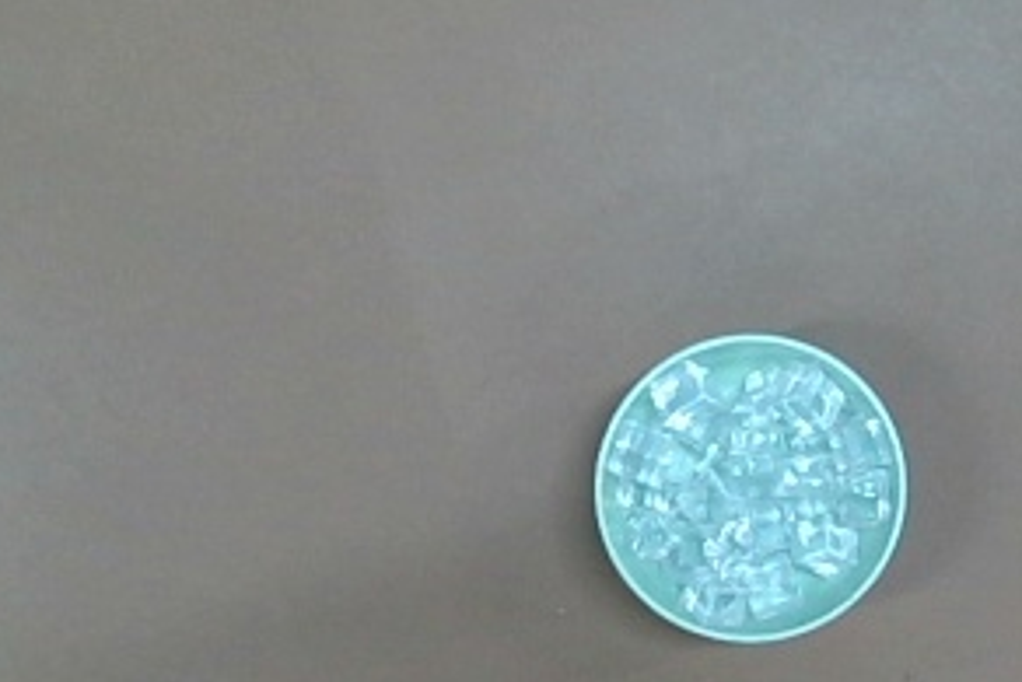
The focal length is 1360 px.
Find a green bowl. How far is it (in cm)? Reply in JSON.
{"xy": [747, 459], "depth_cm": 60.1}
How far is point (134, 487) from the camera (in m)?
0.643
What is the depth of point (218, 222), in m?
0.621
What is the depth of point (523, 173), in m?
0.615
